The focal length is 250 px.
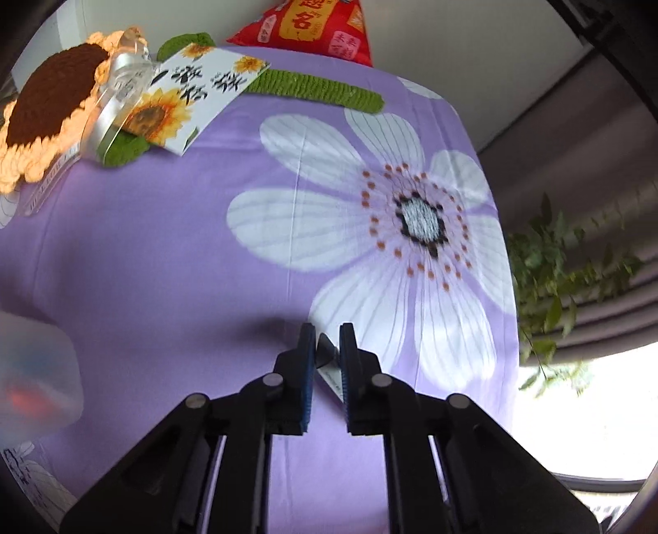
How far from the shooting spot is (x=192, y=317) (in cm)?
11.9

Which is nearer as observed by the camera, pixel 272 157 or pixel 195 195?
pixel 195 195

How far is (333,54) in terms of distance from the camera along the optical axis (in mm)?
233

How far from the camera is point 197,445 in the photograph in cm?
5.0

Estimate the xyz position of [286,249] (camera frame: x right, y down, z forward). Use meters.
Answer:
(-0.026, -0.011, 0.145)

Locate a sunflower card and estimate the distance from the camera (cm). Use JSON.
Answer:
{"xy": [193, 98], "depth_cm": 12.6}

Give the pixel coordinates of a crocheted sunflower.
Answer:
[49, 107]

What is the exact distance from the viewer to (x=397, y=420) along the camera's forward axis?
0.061 m

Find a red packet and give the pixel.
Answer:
[304,24]

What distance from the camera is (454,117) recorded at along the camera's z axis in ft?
0.822

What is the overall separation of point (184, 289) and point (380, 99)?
0.217 metres

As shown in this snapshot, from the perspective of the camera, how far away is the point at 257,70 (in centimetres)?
14.4

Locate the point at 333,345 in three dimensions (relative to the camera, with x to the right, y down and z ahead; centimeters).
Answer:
(0.2, 4.2, 13.2)

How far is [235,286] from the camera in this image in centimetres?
13.1

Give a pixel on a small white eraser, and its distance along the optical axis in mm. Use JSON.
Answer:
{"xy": [329, 365], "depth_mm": 128}

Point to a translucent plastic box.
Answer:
(32,369)

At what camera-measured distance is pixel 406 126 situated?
8.29 inches

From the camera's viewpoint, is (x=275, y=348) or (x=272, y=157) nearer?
(x=275, y=348)

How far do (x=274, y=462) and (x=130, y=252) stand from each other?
0.147m

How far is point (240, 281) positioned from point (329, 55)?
29.8 centimetres

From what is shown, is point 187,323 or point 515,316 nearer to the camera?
point 187,323

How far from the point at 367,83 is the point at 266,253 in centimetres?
21.9
